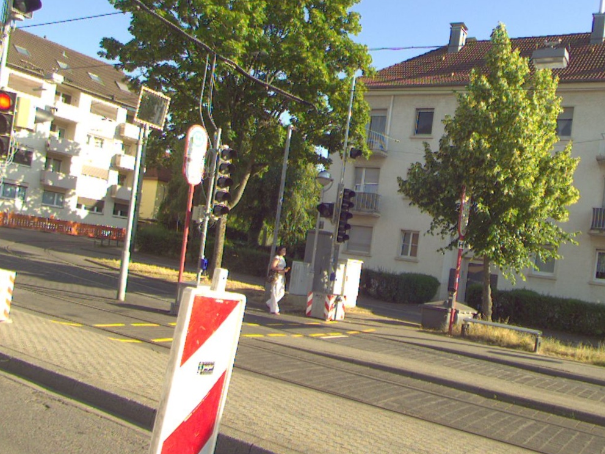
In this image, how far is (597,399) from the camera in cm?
917

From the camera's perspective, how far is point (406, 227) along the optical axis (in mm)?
28938

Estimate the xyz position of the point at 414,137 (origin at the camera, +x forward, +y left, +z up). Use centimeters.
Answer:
(2928, -552, 421)

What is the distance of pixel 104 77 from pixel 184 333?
176ft

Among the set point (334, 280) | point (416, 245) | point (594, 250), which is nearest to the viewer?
point (334, 280)

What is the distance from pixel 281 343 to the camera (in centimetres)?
996

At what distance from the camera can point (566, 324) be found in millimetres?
20645

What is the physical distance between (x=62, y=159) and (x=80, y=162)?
1530mm

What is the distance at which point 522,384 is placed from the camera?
977 cm

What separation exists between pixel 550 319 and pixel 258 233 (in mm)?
23467

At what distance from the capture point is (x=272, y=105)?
1994cm

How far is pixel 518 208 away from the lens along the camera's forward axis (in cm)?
1423

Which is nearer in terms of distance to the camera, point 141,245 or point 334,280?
point 334,280

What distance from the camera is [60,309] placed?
1096cm

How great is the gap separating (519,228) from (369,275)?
11.4 m

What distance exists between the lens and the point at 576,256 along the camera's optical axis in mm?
24360

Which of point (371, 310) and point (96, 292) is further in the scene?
point (371, 310)

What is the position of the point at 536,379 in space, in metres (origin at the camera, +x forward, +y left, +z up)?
(10.41, -4.20, -2.63)

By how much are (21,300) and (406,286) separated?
1619cm

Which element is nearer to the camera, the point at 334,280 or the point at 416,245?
the point at 334,280

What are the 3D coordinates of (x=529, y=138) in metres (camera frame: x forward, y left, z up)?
(13.12, -5.08, 1.90)

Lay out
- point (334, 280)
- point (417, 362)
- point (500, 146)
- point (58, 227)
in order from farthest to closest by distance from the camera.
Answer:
point (58, 227)
point (334, 280)
point (500, 146)
point (417, 362)

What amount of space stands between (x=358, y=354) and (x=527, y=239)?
7.49 m
